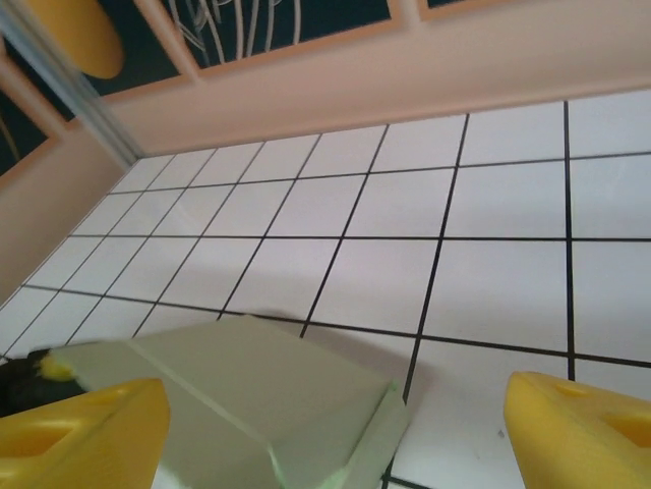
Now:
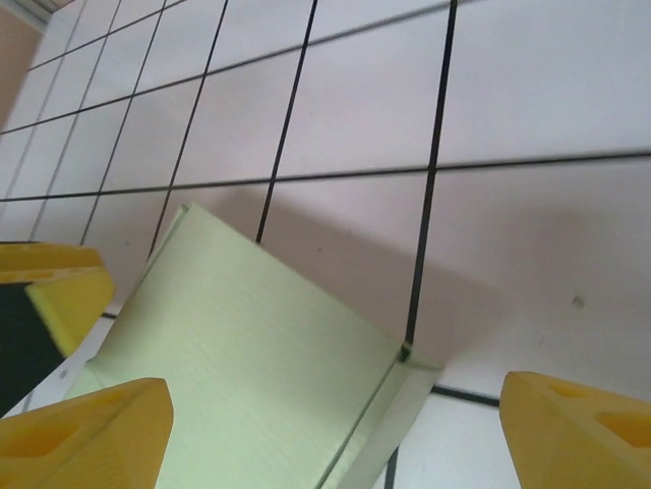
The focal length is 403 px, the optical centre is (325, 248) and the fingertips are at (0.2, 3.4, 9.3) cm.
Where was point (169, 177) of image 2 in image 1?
[222, 303]
